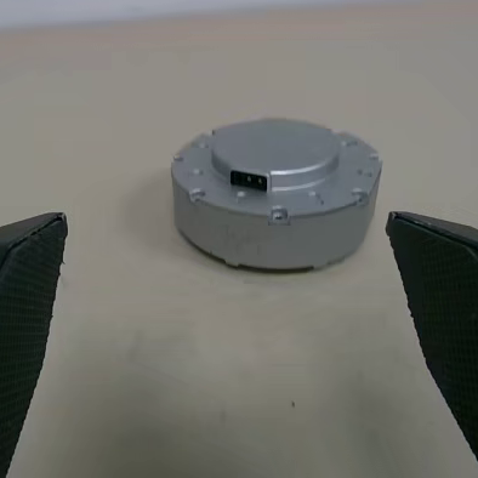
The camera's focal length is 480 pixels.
The round grey metal assembly at 274,193: how wide? Reply in plain English. It's about 75 mm across.
Give me the depth of the round grey metal assembly at 274,193. Reply in plain English. Maybe 174 mm.
